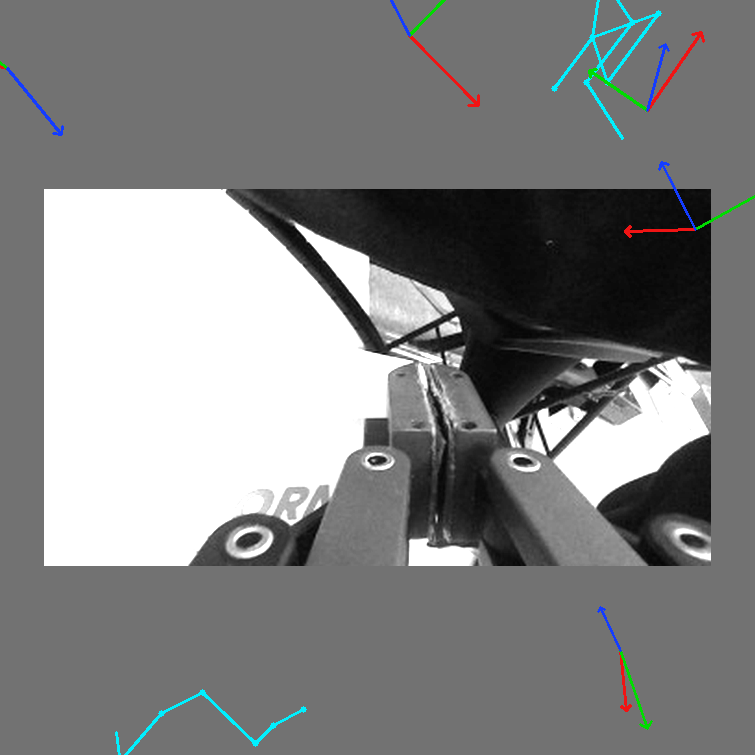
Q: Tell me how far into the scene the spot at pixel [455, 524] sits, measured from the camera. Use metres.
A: 0.085m.
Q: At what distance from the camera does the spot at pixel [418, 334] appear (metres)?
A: 1.280m.
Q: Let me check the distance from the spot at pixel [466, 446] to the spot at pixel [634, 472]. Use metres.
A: 1.829m.
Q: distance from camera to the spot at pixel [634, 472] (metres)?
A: 1.563m.
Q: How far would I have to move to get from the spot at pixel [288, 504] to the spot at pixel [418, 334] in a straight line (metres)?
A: 1.145m.
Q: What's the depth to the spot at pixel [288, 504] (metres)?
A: 0.163m.
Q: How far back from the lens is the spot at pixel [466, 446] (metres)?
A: 0.081m.
